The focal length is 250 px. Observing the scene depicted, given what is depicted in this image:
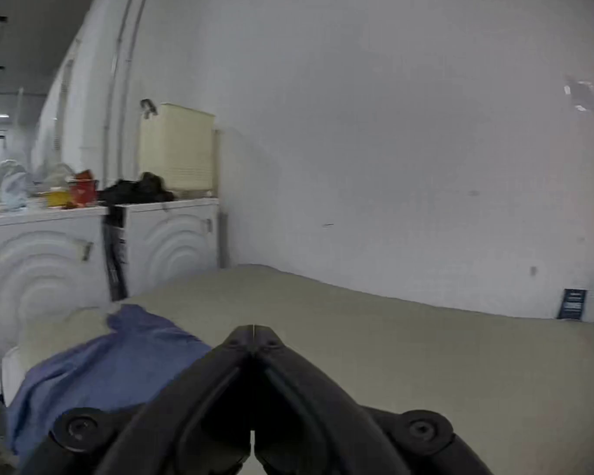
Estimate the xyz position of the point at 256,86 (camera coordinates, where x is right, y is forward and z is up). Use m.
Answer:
(-0.201, 1.198, 0.842)

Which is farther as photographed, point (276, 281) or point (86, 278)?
point (276, 281)

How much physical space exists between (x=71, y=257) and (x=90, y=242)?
0.302 ft

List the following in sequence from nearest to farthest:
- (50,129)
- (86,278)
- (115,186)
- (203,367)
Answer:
(203,367) → (86,278) → (115,186) → (50,129)

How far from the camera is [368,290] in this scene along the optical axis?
1.113m

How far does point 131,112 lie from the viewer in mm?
1400

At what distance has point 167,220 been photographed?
98.9 centimetres

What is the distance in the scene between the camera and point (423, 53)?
2.650 ft

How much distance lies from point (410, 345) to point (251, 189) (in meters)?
1.065

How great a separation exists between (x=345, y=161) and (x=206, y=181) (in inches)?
30.17

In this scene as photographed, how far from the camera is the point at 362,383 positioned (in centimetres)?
50.6

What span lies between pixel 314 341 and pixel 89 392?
582 mm

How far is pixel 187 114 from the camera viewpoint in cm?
108.3

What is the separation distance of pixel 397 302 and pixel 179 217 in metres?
1.028

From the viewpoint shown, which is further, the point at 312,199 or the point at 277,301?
the point at 312,199

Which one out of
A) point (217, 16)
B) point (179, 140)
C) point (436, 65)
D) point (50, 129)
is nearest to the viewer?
point (436, 65)

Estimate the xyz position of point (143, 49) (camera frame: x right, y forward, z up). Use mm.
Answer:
(-1161, 1304, 1492)

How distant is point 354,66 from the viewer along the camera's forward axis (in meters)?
0.958

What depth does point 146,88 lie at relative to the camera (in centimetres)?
144.8

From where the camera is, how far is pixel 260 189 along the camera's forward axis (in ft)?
4.257

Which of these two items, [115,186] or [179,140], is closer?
[115,186]

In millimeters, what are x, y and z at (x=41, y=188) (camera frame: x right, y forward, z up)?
(-1138, 683, 203)

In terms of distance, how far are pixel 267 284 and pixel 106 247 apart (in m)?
0.700
